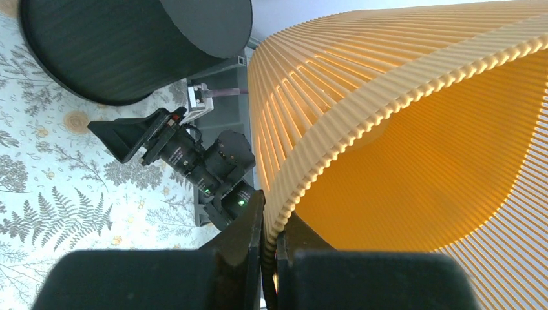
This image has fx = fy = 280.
Operator: What's the camera's distance to the orange slatted basket at (420, 161), in inches?
Robot: 8.8
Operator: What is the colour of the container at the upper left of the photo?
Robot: Black or dark grey
Operator: From the orange slatted basket at (420, 161), how far is the black ribbed bin at (129, 45), in inches?
Robot: 14.3
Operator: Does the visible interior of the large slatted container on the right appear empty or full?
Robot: Empty
Operator: For this image, determine the depth of the black ribbed bin at (129, 45). I need it in inches.
Robot: 13.9
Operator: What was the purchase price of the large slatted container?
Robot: The photo cannot show its price
Operator: So is point (197, 148) further from the camera than 40 in, would you say? Reply YES or NO.
Robot: NO
